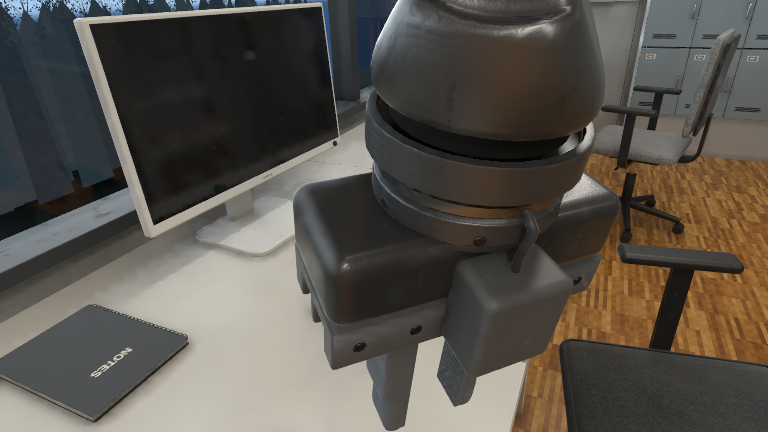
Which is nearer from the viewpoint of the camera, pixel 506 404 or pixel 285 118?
pixel 506 404

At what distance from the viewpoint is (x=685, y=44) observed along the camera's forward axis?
3.229 metres

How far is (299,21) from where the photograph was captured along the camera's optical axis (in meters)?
0.963

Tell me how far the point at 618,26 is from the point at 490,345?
14.094ft

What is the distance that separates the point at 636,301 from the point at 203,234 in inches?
68.57

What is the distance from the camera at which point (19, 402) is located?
1.906 ft

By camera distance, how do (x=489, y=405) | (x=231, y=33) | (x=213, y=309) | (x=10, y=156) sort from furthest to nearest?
(x=10, y=156) → (x=231, y=33) → (x=213, y=309) → (x=489, y=405)

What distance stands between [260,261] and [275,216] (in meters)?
0.167

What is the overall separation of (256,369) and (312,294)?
512mm

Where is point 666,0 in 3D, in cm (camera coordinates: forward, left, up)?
(317.2, -191.6, 146.1)

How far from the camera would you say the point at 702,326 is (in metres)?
1.776

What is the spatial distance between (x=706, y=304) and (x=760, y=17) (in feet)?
7.454

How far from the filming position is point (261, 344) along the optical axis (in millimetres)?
664

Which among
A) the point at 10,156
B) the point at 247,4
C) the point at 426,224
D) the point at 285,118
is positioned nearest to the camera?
the point at 426,224

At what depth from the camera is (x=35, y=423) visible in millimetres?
551

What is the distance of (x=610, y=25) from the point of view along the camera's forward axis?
3.730 meters

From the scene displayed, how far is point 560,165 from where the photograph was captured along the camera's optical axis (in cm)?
12.1

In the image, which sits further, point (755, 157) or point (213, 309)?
point (755, 157)

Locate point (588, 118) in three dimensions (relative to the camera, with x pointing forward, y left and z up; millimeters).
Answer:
(116, -51, 24)

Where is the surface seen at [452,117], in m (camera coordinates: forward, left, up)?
(0.111, -0.016, 0.023)

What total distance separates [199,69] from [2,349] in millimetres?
505

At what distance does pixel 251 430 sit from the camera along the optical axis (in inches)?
21.01

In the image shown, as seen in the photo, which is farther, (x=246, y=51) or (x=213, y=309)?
(x=246, y=51)
